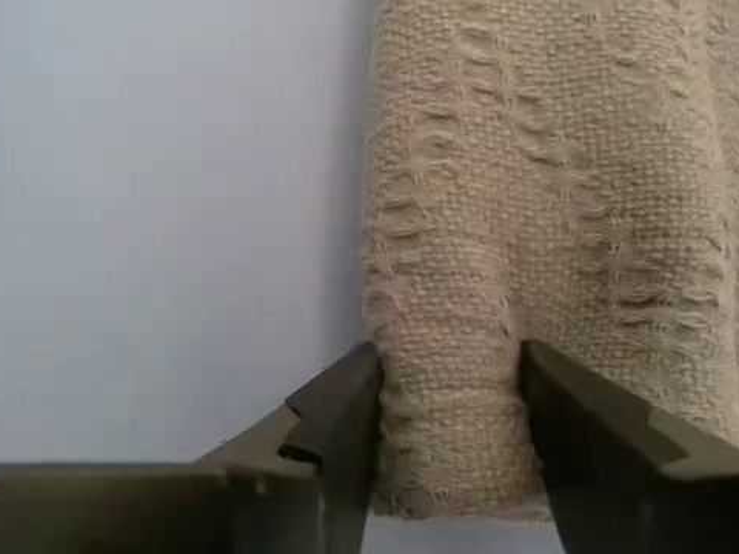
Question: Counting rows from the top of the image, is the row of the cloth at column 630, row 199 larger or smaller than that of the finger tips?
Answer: Smaller

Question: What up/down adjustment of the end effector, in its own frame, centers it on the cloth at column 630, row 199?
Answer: Up by 3.3cm

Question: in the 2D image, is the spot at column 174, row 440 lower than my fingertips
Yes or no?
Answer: Yes

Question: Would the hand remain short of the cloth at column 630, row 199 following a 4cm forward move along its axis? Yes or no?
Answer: No

